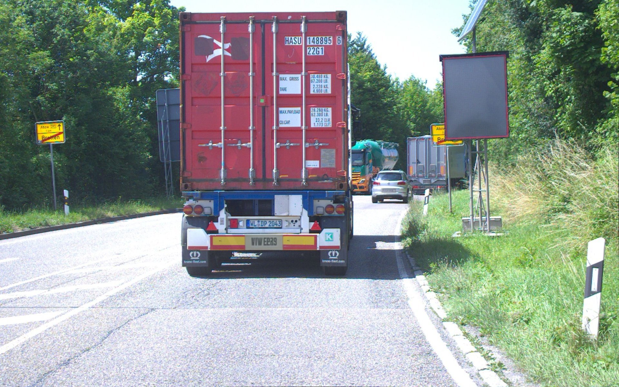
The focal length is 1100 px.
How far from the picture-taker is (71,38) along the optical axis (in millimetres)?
42685

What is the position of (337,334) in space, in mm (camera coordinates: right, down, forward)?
(285, 1359, 10424)

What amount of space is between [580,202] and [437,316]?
945cm

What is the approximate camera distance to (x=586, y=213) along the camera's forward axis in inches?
778

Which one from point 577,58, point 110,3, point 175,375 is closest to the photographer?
point 175,375

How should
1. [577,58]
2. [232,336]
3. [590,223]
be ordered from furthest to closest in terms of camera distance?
1. [577,58]
2. [590,223]
3. [232,336]

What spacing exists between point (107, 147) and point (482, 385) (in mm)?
41016

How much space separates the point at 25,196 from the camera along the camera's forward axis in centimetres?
3627

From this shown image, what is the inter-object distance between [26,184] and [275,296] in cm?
2594

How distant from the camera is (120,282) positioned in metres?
15.4

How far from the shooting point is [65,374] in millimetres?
8274

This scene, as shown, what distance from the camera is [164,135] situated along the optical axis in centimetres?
5610

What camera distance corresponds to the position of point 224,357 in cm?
908

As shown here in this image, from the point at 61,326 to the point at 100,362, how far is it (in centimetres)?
217

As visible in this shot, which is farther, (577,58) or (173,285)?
(577,58)

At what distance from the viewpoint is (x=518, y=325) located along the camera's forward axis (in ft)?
33.7

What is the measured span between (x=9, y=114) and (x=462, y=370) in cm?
3097

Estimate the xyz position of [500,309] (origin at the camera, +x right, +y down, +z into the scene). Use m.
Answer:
(1.86, 1.15, 10.62)

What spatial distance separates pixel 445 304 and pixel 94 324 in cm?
410

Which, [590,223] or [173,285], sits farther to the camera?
[590,223]

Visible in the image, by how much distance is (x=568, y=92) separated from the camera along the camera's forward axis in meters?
26.4

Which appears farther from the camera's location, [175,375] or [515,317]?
[515,317]

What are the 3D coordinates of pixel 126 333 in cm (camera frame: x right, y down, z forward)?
(-172, 136, 1050)
